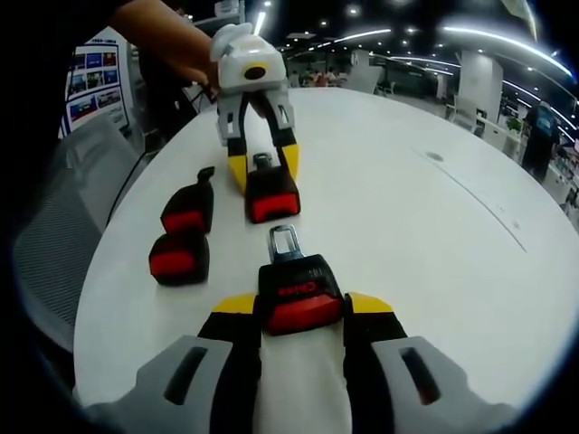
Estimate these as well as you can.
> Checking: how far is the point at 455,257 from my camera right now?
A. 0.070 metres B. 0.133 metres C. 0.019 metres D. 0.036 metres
B
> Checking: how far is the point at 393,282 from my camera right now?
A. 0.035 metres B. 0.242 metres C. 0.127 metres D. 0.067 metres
C
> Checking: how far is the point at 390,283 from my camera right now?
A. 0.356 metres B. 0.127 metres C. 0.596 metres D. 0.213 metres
B
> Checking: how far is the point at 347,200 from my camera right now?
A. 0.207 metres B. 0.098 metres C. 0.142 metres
A
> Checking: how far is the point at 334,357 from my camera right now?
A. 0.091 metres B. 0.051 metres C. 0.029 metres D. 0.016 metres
A
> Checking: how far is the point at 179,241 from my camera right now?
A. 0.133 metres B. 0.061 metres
A
